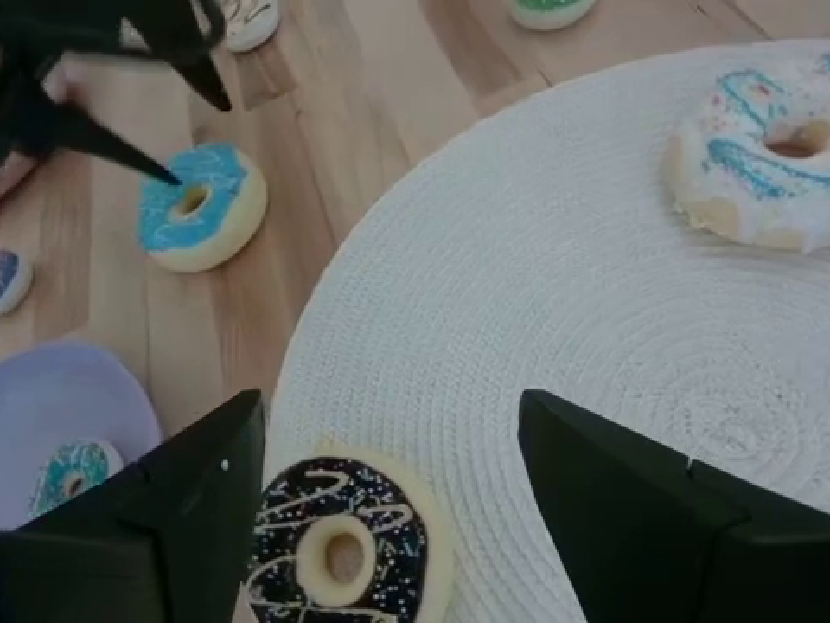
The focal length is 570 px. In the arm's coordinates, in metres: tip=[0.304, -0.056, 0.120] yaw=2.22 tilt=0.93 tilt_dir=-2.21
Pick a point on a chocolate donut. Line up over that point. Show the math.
Chocolate donut: pixel (338, 554)
Going straight down, the gripper lands at: (486, 526)
Offset right in the picture ≈ -0.054 m
Offset up in the picture ≈ -0.009 m
Picture right, in the arm's axes = (cos(yaw), sin(yaw)) = (cos(2.22), sin(2.22)) = (-0.605, 0.797)
Picture up, in the arm's axes = (-sin(yaw), cos(yaw)) = (-0.797, -0.605)
Move = offset right × picture right + offset up × picture up = -0.054 × (-0.605, 0.797) + (-0.009) × (-0.797, -0.605) = (0.040, -0.038) m
Target = tip + move = (0.304, -0.056) + (0.040, -0.038) = (0.344, -0.094) m
Length of the move = √(0.040² + (-0.038)²) = 0.055 m
Already lined up (within 0.02 m)? 0.055 ≥ 0.02, so no
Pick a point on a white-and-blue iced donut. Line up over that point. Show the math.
White-and-blue iced donut: pixel (784, 147)
Going straight down, the gripper lands at: (486, 526)
Offset right in the picture ≈ 0.136 m
Offset up in the picture ≈ 0.131 m
Picture right, in the arm's axes = (cos(yaw), sin(yaw)) = (cos(2.22), sin(2.22)) = (-0.605, 0.797)
Picture up, in the arm's axes = (-sin(yaw), cos(yaw)) = (-0.797, -0.605)
Move = offset right × picture right + offset up × picture up = 0.136 × (-0.605, 0.797) + 0.131 × (-0.797, -0.605) = (-0.187, 0.029) m
Target = tip + move = (0.304, -0.056) + (-0.187, 0.029) = (0.117, -0.027) m
Length of the move = √((-0.187)² + 0.029²) = 0.189 m
Already lined up (within 0.02 m)? 0.189 ≥ 0.02, so no
